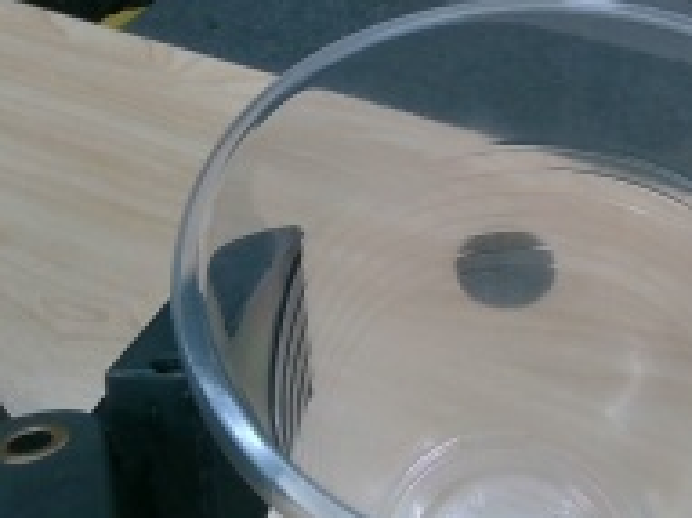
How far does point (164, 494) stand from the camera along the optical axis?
78 millimetres

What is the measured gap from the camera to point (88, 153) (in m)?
0.467

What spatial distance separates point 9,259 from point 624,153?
36.6cm

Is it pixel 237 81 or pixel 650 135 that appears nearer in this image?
pixel 650 135

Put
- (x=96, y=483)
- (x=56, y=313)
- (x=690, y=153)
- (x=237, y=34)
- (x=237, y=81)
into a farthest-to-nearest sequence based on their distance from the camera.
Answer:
(x=237, y=34)
(x=237, y=81)
(x=56, y=313)
(x=690, y=153)
(x=96, y=483)

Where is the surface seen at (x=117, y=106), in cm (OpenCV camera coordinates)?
(-13.3, -9.1, 49.1)

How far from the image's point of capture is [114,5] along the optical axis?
1666mm

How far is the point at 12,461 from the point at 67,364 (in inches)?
12.72

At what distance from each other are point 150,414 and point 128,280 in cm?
33.8

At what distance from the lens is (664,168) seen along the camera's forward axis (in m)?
0.120

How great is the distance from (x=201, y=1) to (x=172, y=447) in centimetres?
169.5

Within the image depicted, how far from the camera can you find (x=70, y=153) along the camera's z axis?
18.43 inches

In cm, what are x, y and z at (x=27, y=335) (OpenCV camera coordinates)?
(-14.4, 3.5, 39.0)

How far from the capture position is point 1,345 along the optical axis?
38.8 centimetres

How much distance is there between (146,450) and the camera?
7.7cm

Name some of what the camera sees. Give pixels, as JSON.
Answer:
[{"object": "cup", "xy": [556, 342]}]

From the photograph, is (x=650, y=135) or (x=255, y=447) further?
(x=650, y=135)

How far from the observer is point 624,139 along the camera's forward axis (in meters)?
0.119
